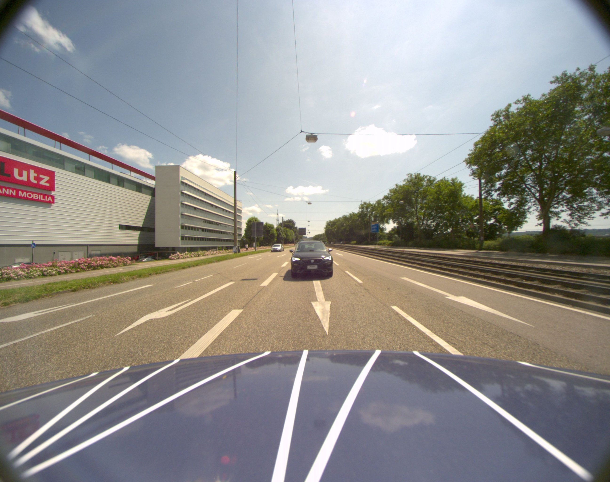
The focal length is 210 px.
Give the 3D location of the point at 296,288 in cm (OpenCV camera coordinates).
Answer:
(-35, 163, 771)

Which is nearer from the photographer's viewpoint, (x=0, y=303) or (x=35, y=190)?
(x=0, y=303)

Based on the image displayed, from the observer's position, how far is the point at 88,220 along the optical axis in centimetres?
5433

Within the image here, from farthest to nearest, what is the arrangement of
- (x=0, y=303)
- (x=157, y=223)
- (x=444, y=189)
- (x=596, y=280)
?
(x=157, y=223) > (x=444, y=189) > (x=596, y=280) > (x=0, y=303)

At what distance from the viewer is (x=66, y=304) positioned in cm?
660

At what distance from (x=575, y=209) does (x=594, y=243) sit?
25.4 ft

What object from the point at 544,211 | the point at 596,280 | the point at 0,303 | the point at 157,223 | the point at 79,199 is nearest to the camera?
the point at 0,303

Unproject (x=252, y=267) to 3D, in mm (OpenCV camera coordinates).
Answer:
(-3774, 1676, 15030)

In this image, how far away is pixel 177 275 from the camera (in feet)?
40.5

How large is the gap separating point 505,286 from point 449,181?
152 ft

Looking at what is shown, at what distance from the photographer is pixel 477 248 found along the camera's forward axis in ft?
103

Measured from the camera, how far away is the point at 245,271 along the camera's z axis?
42.0 feet

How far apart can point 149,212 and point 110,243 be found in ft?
58.9

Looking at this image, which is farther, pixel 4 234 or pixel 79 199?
pixel 79 199

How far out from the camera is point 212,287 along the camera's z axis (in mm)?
8465

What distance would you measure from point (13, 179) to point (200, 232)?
41046 mm

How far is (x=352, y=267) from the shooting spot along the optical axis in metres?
13.1

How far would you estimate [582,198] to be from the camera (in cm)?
2177

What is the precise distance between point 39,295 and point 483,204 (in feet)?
161

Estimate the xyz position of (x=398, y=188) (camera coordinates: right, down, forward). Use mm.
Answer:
(22395, -13343, 51833)

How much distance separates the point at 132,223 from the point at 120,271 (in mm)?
69469

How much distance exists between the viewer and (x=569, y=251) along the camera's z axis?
20737 mm

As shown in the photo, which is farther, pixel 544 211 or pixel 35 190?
pixel 35 190
